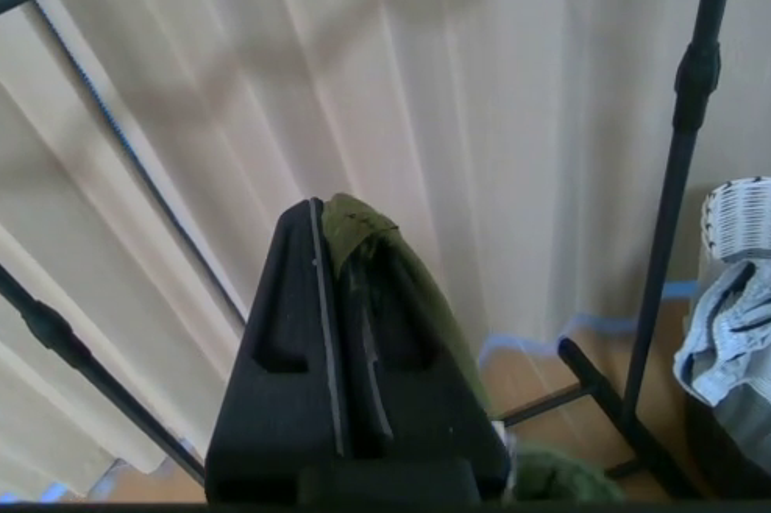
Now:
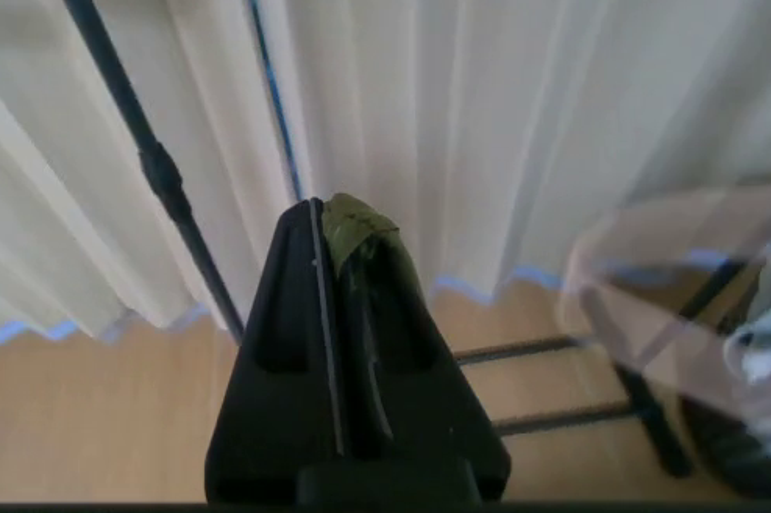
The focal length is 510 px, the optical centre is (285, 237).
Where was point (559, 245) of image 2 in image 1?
[514, 301]
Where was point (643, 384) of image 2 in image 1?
[641, 426]
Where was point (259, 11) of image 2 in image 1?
[140, 162]
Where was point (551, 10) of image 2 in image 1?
[399, 102]
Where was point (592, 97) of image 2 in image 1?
[479, 162]
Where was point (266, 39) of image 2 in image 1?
[153, 183]
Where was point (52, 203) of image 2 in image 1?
[10, 368]
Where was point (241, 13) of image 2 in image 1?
[123, 167]
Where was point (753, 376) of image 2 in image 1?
[712, 397]
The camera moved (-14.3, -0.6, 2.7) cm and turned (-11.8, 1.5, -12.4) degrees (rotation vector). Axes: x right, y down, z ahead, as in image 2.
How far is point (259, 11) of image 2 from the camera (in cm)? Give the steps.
Match in image 1: (140, 162)
Lens distortion: small
Without the rotation = (140, 162) rotated by (11.8, -1.5, 12.4) degrees = (149, 16)
Disparity in x = 149 - 259 = -110 px
Pixels from centre = 149 - 285 = -136 px
Depth = (focal length * move right - pixels from centre * move ahead) / disparity = (510 * (-14.3) - (-136) * 2.7) / (-110) = (-7293 - (-367.2)) / (-110) = -6925.8 / (-110) = 63.0 cm
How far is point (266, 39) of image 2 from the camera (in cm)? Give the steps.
Match in image 1: (153, 183)
Lens distortion: small
Without the rotation = (153, 183) rotated by (11.8, -1.5, 12.4) degrees = (159, 42)
Disparity in x = 159 - 266 = -107 px
Pixels from centre = 159 - 285 = -126 px
Depth = (focal length * move right - pixels from centre * move ahead) / disparity = (510 * (-14.3) - (-126) * 2.7) / (-107) = (-7293 - (-340.2)) / (-107) = -6952.8 / (-107) = 65.0 cm
